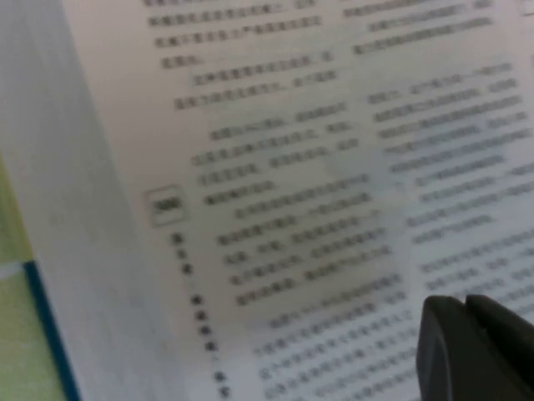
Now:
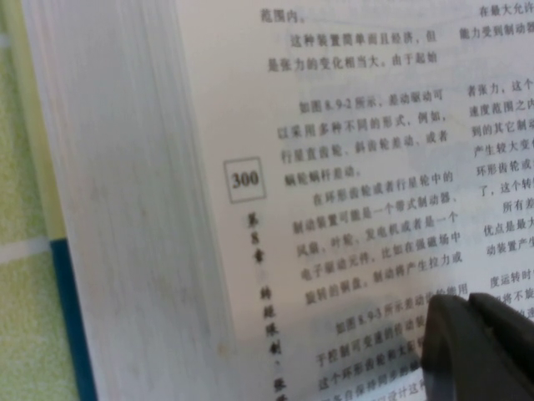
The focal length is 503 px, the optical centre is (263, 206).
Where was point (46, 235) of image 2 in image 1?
[18, 258]
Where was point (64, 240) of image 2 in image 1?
[33, 261]
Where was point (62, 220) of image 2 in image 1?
[31, 244]
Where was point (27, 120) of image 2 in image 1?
out of view
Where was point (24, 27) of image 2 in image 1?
out of view
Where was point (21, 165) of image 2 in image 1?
out of view
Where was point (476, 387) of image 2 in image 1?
on the gripper
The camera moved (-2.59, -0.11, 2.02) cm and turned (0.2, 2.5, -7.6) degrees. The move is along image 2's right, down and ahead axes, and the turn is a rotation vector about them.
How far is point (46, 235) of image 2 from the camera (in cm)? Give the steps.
In image 1: (18, 258)
Lens distortion: small
With the camera's turn undone = (18, 258) rotated by (-0.2, -2.5, 7.6) degrees = (-15, 226)
Parallax in x = -15 − 46 = -61 px
Pixels from centre = -15 − 263 = -278 px
Depth = (focal length × move right − pixels from centre × move ahead) / parallax = (503 × (-2.59) − (-278) × 2.02) / (-61) = (-1302.77 − (-561.56)) / (-61) = -741.21 / (-61) = 12.2 cm
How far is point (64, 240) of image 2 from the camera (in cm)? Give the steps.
In image 1: (33, 261)
Lens distortion: small
With the camera's turn undone = (33, 261) rotated by (-0.2, -2.5, 7.6) degrees = (0, 231)
Parallax in x = 0 − 64 = -64 px
Pixels from centre = 0 − 263 = -263 px
Depth = (focal length × move right − pixels from centre × move ahead) / parallax = (503 × (-2.59) − (-263) × 2.02) / (-64) = (-1302.77 − (-531.26)) / (-64) = -771.51 / (-64) = 12.1 cm
